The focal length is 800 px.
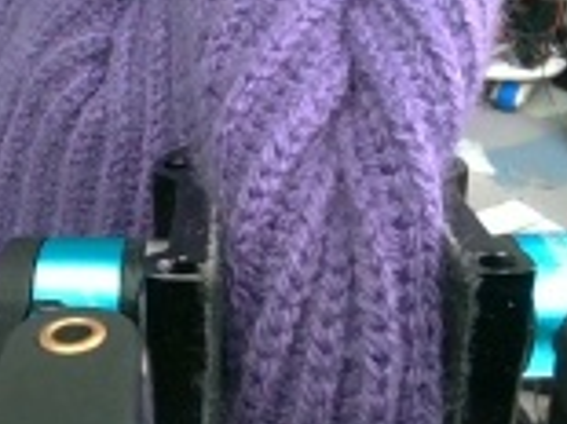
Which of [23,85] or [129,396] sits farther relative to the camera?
[23,85]

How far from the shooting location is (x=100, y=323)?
7.1 centimetres

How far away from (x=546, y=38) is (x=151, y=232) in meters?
3.103

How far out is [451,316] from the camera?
0.086 meters

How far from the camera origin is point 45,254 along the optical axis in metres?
0.083

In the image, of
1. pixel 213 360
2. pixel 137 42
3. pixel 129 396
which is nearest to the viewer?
pixel 129 396

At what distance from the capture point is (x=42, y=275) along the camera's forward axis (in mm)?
81

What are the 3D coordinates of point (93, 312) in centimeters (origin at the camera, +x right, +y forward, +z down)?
(-1.8, 7.2, 0.9)

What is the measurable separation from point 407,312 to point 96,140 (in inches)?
2.18

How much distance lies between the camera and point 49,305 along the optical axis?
0.080m

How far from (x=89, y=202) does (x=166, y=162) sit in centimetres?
2.3

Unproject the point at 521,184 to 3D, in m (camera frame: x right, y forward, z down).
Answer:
(0.667, 2.316, -0.080)

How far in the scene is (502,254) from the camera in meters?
0.083

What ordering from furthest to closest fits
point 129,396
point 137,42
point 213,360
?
1. point 137,42
2. point 213,360
3. point 129,396

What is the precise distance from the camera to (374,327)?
0.087m

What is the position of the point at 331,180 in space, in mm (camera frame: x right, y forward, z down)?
(5, 90, -4)

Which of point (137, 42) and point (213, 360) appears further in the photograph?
point (137, 42)

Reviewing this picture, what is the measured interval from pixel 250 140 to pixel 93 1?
0.169 ft

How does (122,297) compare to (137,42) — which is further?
(137,42)

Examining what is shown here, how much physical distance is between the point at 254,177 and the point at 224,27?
0.019 meters

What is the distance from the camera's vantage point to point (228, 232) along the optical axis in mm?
89

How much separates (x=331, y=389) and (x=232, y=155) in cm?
2.8

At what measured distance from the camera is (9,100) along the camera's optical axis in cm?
13.2
